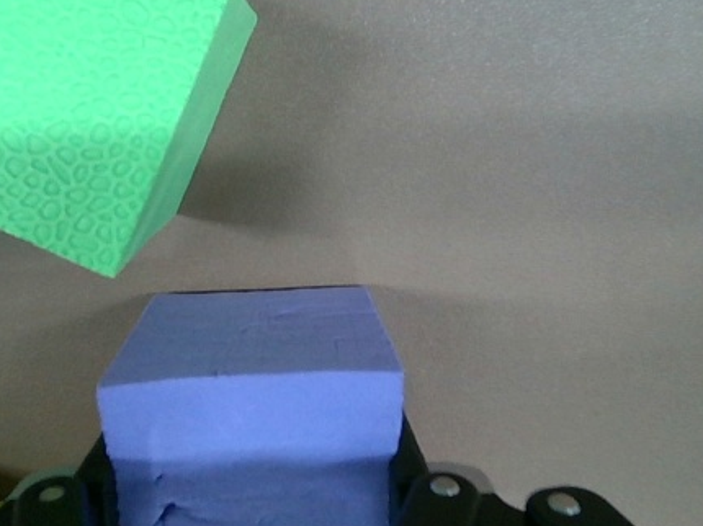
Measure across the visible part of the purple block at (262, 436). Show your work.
True size ≈ 5.8 cm
Endpoints: (105, 436), (398, 436)
Size in the image = 398 - 105 = 293 px
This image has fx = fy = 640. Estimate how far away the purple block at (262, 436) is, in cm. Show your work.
Distance from the camera = focal length * true size / size in the image = 640 * 5.8 / 293 = 12.7 cm
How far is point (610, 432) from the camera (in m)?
0.191
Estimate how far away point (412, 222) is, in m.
0.180
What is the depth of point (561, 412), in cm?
19.0
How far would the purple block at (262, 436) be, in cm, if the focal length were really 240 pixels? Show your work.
Distance from the camera = focal length * true size / size in the image = 240 * 5.8 / 293 = 4.8 cm
